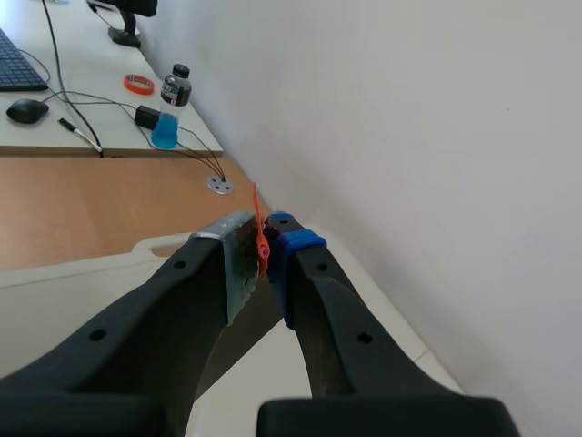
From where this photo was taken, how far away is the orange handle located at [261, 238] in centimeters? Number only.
12.0
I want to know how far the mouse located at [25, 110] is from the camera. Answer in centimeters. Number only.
80.4
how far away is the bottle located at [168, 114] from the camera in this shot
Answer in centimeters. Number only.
93.9
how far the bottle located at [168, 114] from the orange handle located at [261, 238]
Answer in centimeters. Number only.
92.5
